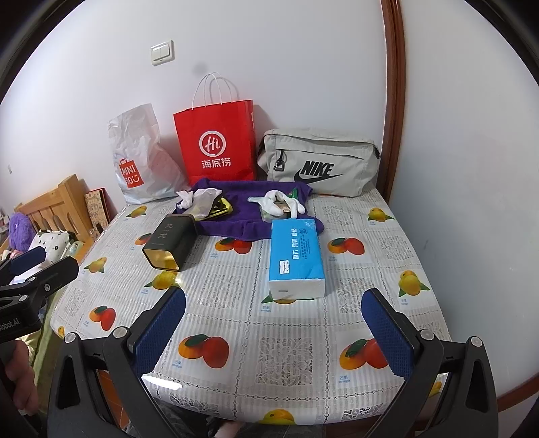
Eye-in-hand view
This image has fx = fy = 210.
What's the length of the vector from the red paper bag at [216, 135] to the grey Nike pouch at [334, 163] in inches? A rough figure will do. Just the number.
14
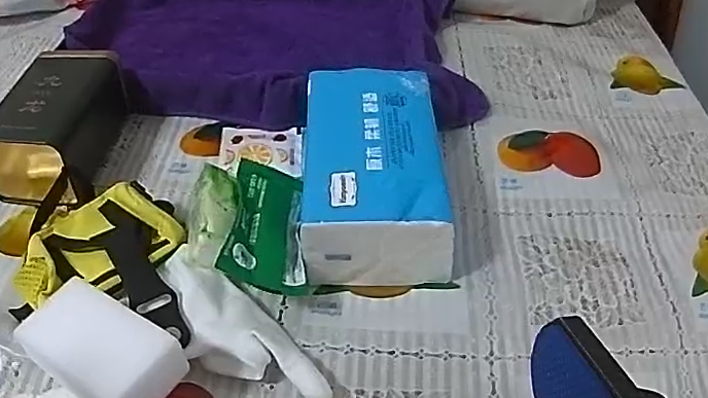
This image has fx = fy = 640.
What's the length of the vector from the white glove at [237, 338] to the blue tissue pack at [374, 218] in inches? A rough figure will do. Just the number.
4
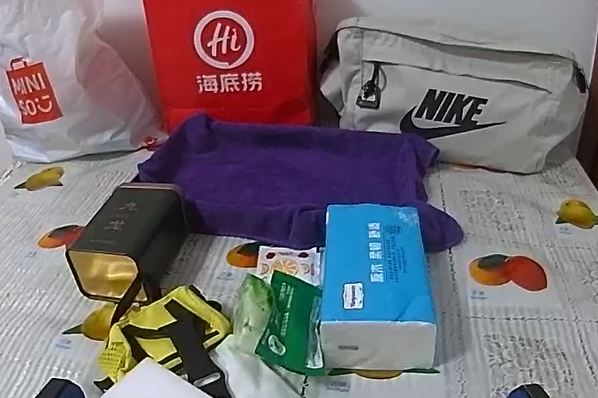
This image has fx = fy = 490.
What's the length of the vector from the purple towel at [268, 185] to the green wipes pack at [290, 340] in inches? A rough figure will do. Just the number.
11
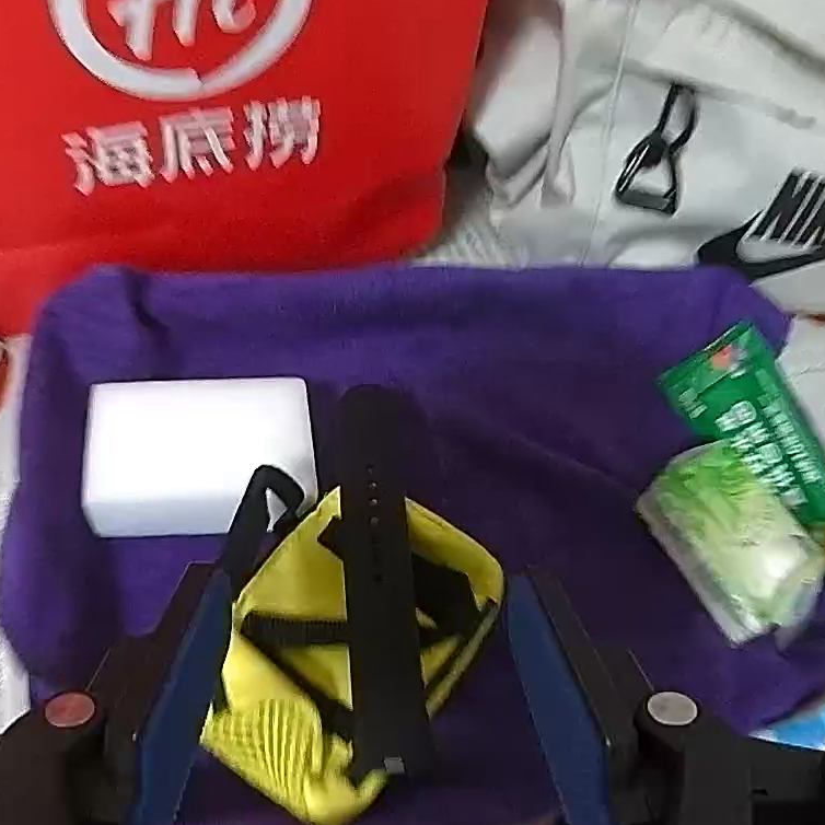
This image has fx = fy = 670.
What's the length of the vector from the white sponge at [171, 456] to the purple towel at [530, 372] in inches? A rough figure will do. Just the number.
6
